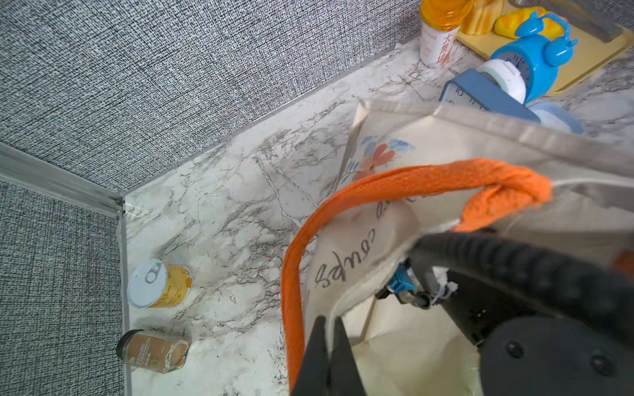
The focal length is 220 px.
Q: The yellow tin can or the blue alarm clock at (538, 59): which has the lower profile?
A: The yellow tin can.
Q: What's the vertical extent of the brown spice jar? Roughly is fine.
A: ~2 inches.
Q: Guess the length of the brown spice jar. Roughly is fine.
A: ~4 inches.
